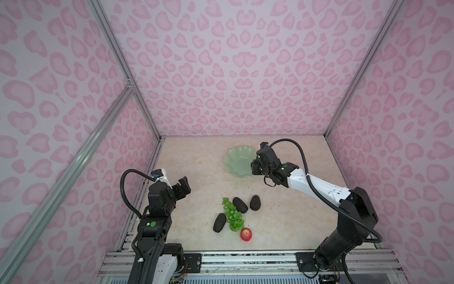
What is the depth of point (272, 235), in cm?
82.2
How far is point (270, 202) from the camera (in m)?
0.931
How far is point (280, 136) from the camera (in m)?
1.240
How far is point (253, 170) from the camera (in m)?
0.781
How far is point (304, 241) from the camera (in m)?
0.808
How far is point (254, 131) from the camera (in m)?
1.246
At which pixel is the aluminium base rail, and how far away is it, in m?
(382, 267), 0.738 m
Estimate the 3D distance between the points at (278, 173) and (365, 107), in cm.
68.2
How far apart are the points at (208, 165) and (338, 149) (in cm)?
85.2
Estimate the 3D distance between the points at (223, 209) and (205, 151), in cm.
41.8
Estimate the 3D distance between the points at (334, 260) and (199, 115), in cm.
98.9
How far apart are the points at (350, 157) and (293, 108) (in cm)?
44.3
